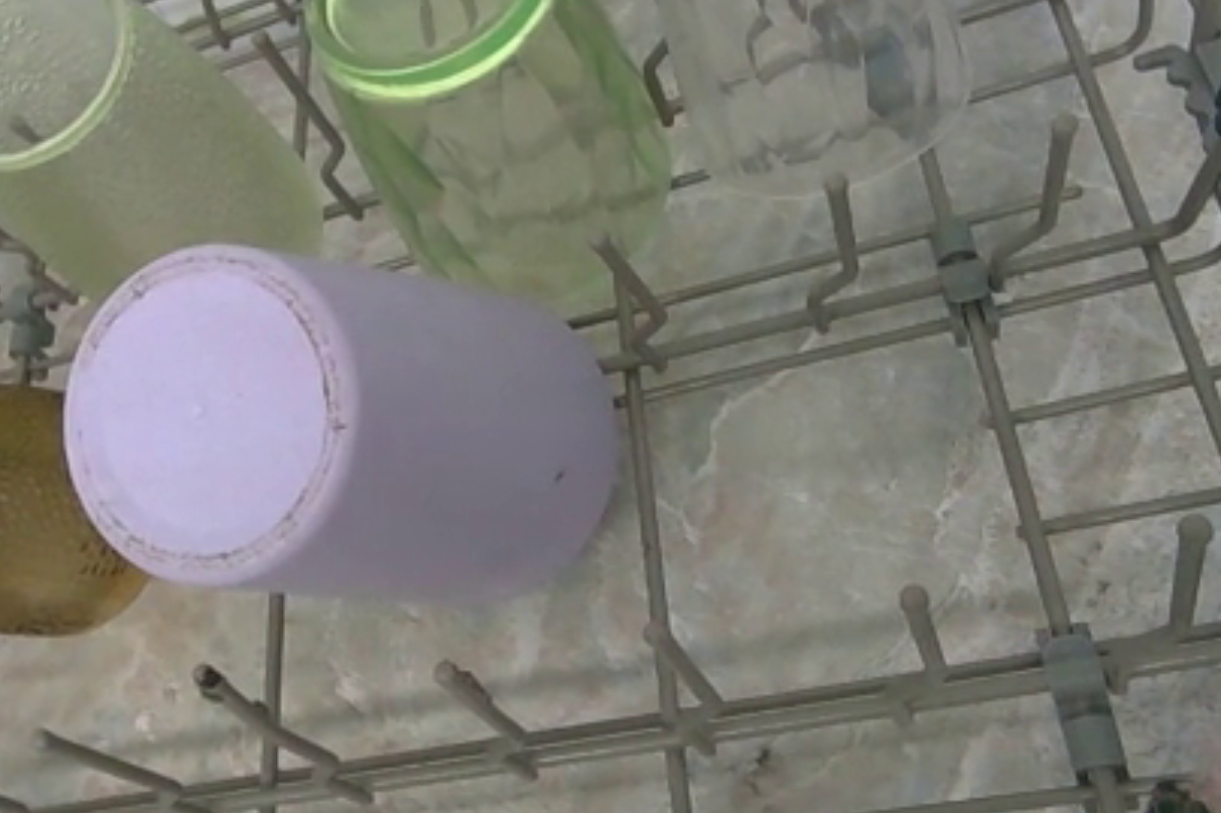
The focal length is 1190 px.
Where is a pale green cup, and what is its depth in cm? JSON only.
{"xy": [110, 131], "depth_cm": 27.8}
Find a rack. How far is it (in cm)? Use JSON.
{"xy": [971, 693], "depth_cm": 26.1}
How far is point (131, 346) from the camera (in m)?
0.21
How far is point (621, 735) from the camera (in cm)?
27.9
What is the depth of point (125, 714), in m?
0.37
